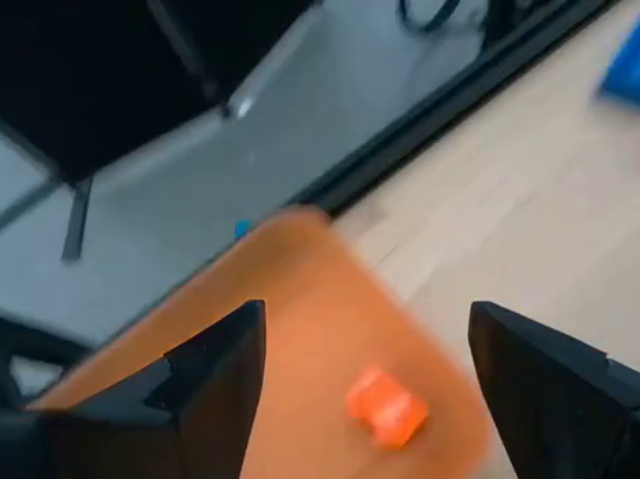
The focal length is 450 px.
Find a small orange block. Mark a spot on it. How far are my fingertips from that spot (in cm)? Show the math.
Where the fingertips would meet: pixel (367, 329), depth: about 11.0 cm
Small orange block: pixel (385, 406), depth: about 19.2 cm
Forward = object depth - fingertip depth = 19.2 - 11.0 = 8.2 cm
Right of the fingertips: about 1.5 cm
Down from the fingertips: about 4.8 cm
Total distance = sqrt(forward^2 + right^2 + down^2) = sqrt(8.2^2 + 1.5^2 + 4.8^2) = 9.6 cm
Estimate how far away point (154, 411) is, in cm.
5.9
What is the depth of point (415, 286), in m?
0.243
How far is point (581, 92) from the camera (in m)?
0.270
